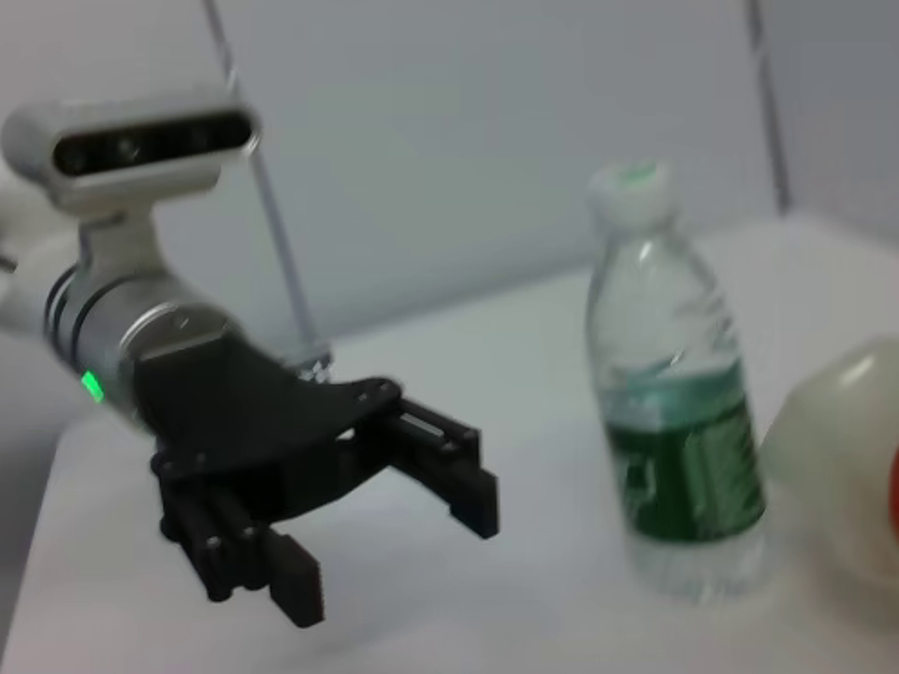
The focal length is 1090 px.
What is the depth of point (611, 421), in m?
0.437
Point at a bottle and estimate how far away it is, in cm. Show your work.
Location: (660, 327)
Endpoints: (629, 168), (710, 601)
Apparent size = √((710 - 629)² + (601 - 168)²) = 441 px
Real size ≈ 17.7 cm
Depth = focal length · real size / apparent size = 1090 · 17.7 / 441 = 43.7 cm
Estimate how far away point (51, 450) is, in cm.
84.7
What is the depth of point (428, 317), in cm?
84.8
